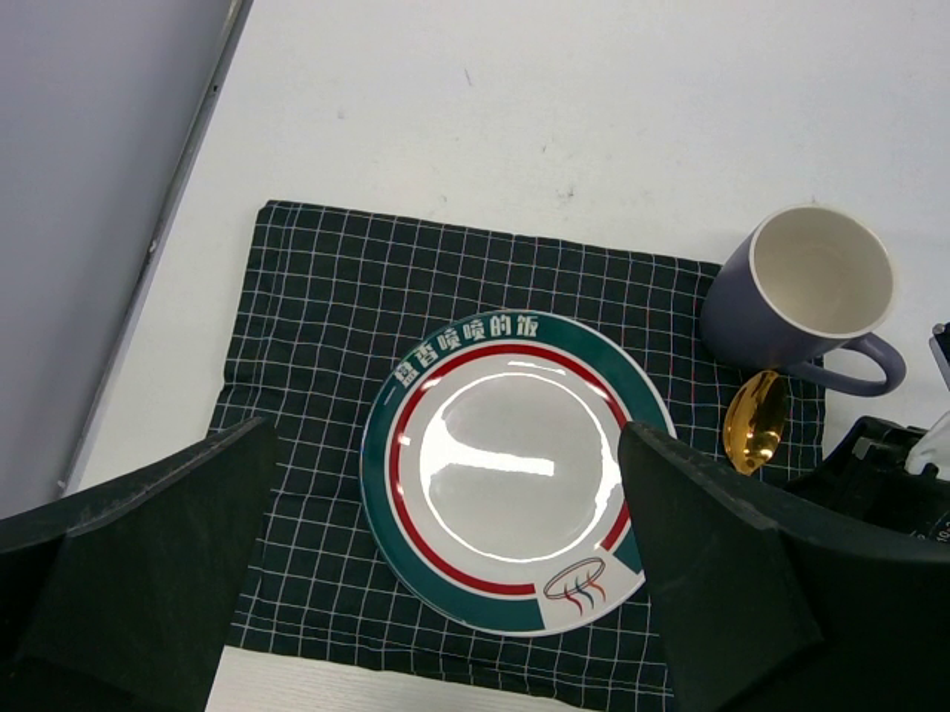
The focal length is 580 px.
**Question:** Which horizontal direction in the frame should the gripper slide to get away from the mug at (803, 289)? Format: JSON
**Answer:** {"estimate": "left"}

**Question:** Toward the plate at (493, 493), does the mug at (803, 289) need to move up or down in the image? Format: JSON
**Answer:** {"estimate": "down"}

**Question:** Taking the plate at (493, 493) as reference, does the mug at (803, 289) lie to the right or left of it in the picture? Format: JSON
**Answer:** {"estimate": "right"}

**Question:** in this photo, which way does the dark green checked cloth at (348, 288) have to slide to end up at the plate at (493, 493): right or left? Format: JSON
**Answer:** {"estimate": "right"}

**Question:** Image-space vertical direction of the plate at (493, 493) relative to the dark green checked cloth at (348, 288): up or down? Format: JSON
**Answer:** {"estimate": "down"}

